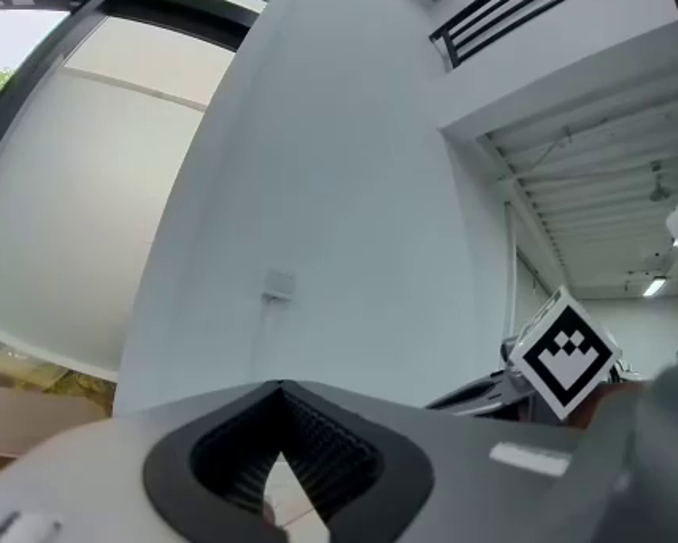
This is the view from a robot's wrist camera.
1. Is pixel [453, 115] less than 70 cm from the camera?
No.
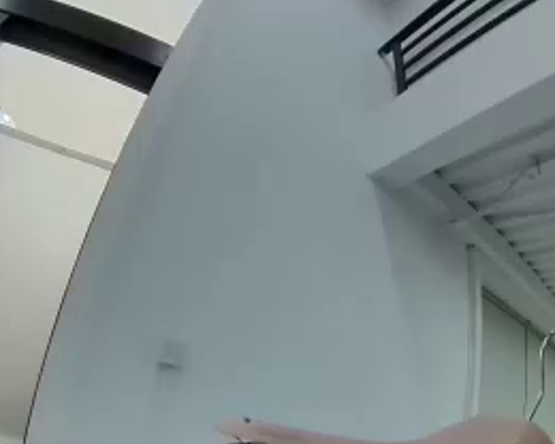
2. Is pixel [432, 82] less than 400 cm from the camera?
Yes.
